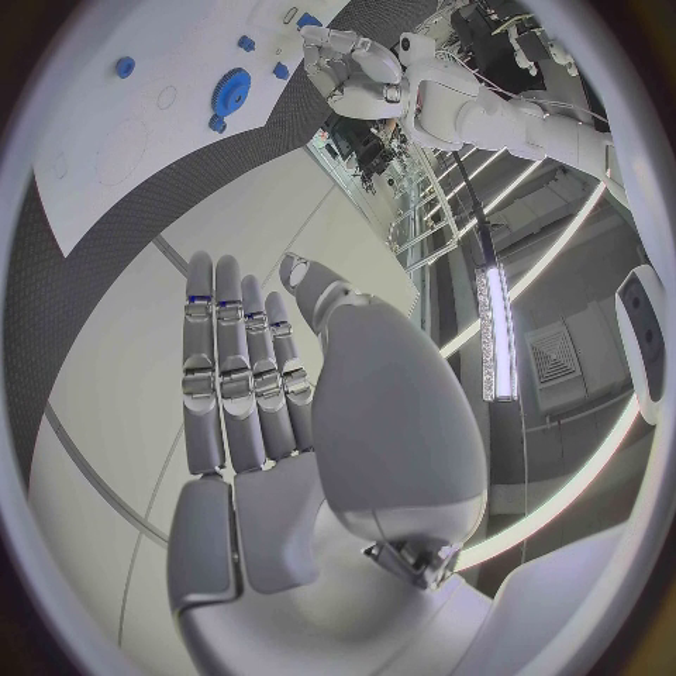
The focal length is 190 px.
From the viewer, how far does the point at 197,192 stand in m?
0.262

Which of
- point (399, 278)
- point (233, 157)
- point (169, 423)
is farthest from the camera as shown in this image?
point (399, 278)

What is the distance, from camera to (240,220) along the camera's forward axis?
942 millimetres

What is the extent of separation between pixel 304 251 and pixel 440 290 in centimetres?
243.0

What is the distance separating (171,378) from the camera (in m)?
0.774

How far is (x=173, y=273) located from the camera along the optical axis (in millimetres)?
777

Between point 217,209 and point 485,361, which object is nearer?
point 485,361

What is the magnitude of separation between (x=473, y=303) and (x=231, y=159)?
276.3cm

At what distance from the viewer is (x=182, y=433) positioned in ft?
2.462

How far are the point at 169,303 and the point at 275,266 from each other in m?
0.609

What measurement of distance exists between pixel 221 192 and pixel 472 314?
2786 millimetres

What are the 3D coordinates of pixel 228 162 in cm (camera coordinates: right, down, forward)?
(-20.3, -28.0, 28.2)

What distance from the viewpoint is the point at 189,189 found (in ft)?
0.765

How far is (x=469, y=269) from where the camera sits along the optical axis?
2268mm

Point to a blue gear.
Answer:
(231, 92)

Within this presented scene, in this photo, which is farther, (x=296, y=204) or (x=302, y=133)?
(x=296, y=204)

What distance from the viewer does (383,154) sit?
1.397 meters

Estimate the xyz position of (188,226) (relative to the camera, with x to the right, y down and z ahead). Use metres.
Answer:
(-0.810, -0.512, 0.820)
